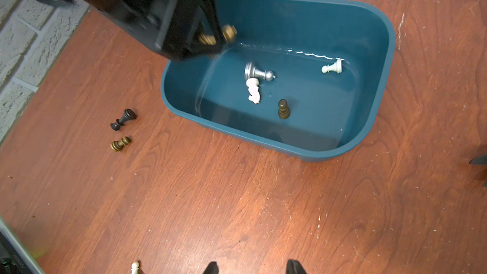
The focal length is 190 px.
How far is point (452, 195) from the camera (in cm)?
19.5
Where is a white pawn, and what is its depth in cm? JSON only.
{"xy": [335, 67], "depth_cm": 24.6}
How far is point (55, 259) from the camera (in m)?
0.30
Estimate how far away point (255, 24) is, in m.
0.26
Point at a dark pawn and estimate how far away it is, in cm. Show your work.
Pixel: (130, 115)
Opposite edges: (111, 127), (133, 112)
Apparent size = sqrt((133 - 111)^2 + (127 - 112)^2) = 27 px
Actual size: about 4.7 cm
Distance = focal length * actual size / apparent size = 190 * 4.7 / 27 = 33.1 cm
